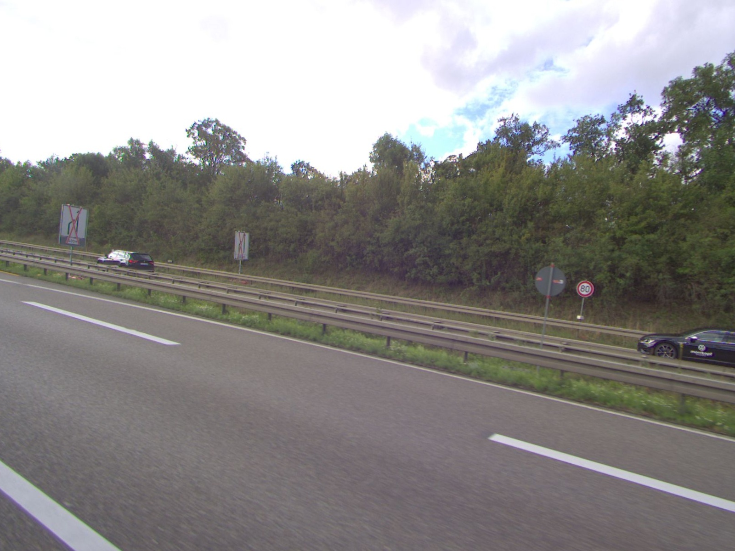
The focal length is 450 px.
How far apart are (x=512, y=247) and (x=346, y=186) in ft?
56.1

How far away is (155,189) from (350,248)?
81.1ft

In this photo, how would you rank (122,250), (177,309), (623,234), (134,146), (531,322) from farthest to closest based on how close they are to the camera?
(134,146), (122,250), (623,234), (531,322), (177,309)

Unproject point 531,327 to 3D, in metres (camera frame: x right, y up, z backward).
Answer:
(8.13, -2.47, -22.13)

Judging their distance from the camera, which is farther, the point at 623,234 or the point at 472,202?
the point at 472,202

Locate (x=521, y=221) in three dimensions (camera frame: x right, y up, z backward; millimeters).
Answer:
(9615, 3238, -28069)

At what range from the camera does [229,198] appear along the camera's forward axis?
42640mm

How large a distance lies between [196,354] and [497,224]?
76.9 ft

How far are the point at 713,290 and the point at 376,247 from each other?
62.6ft

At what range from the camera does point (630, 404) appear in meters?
7.79

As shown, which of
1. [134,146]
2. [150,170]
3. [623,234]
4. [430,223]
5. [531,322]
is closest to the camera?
[531,322]

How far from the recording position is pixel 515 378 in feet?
28.6

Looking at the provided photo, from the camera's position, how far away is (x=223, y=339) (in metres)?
9.66

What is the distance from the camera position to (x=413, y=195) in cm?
3351

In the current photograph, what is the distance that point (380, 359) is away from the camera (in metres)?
9.78

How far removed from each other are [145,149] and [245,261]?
35226mm

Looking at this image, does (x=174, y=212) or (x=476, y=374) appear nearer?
(x=476, y=374)

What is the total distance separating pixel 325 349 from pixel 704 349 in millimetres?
13492

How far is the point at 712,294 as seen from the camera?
66.5ft

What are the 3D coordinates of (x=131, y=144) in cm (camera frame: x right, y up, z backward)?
(-3087, 1645, -6091)

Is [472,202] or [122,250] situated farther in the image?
[122,250]

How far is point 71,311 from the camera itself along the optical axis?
11113 millimetres

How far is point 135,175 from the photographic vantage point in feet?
178
